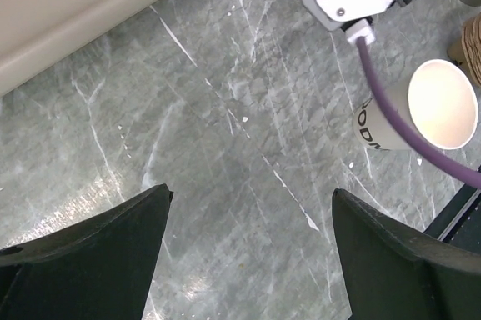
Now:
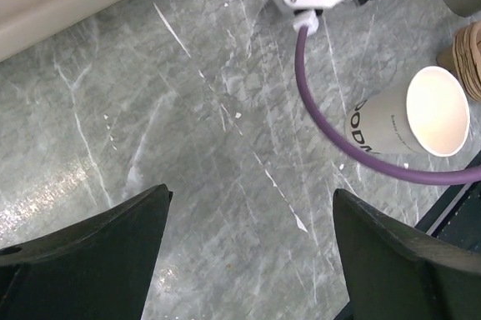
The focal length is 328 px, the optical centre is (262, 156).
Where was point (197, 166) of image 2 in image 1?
[207, 170]
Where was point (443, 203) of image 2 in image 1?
[462, 198]
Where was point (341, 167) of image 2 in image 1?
[351, 165]
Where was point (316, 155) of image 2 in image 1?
[325, 154]
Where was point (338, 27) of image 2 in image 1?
hidden
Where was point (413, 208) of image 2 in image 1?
[429, 204]
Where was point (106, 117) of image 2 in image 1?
[120, 127]
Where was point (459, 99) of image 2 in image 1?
[466, 90]
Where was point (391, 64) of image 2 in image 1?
[399, 60]
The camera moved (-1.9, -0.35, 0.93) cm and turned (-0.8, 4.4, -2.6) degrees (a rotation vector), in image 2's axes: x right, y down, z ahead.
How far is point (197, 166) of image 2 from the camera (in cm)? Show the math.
Match in image 1: (207, 170)
Lens distortion: small
Without the rotation = (207, 170) rotated by (0.8, -4.4, 2.6) degrees = (180, 162)
Shift in x = 180 - 197 = -17 px
Pixels from centre = 180 - 262 = -82 px
Depth = (focal length * move right - pixels from centre * move ahead) / shift = (328 * (-1.9) - (-82) * 0.93) / (-17) = (-623.2 - (-76.26)) / (-17) = -546.94 / (-17) = 32.2 cm
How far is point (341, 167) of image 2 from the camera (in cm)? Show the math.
Match in image 1: (351, 165)
Lens distortion: small
Without the rotation = (351, 165) rotated by (0.8, -4.4, 2.6) degrees = (324, 164)
Shift in x = 324 - 341 = -17 px
Pixels from centre = 324 - 262 = 62 px
Depth = (focal length * move right - pixels from centre * move ahead) / shift = (328 * (-1.9) - 62 * 0.93) / (-17) = (-623.2 - 57.66) / (-17) = -680.86 / (-17) = 40.1 cm
